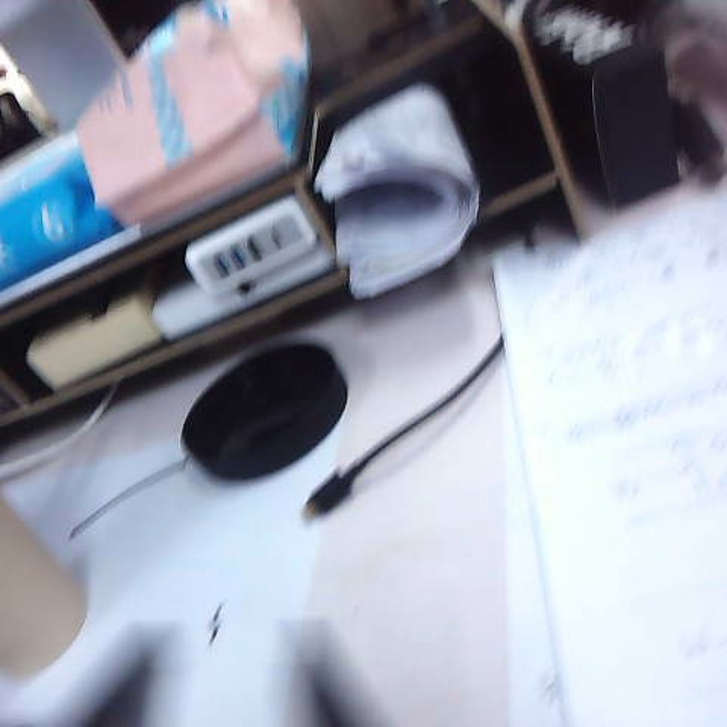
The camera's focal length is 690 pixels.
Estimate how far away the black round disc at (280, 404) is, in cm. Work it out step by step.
Real span: about 9.3 cm
Edges: (193, 460), (338, 367)
Apparent span = sqrt((338 - 193)^2 + (460 - 367)^2) = 172 px
Depth = focal length * real span / apparent span = 690 * 9.3 / 172 = 37.3 cm
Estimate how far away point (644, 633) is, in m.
0.21
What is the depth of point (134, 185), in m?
0.37
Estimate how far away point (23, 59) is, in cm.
49.4
